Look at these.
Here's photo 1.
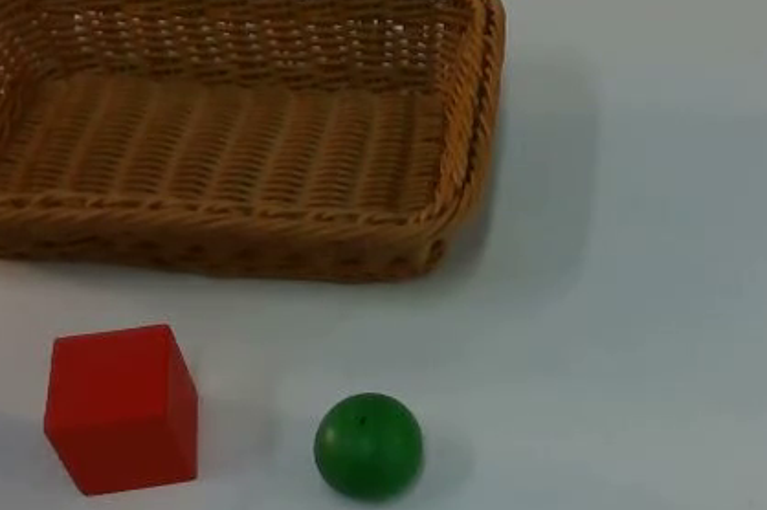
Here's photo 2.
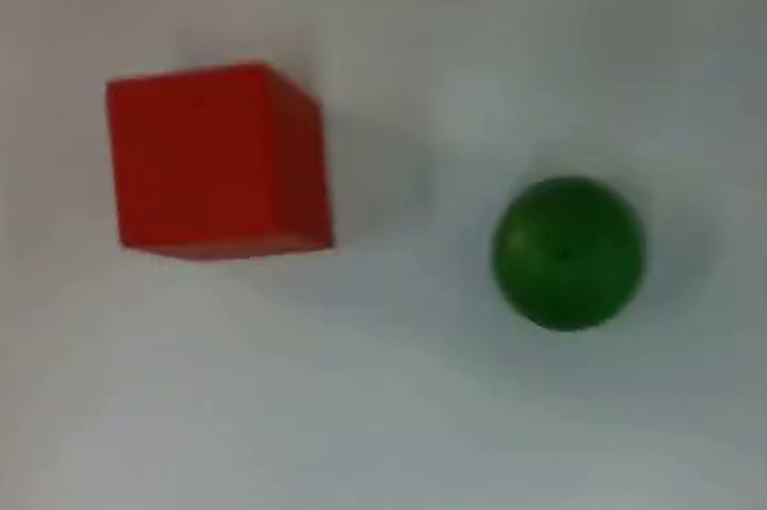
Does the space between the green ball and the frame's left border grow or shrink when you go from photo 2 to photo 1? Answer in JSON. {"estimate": "shrink"}
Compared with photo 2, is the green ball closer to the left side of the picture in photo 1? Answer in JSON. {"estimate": "yes"}
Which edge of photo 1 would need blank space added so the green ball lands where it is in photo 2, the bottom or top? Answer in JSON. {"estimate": "bottom"}
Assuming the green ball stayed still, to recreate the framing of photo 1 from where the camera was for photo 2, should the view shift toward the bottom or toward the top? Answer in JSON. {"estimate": "toward the top"}
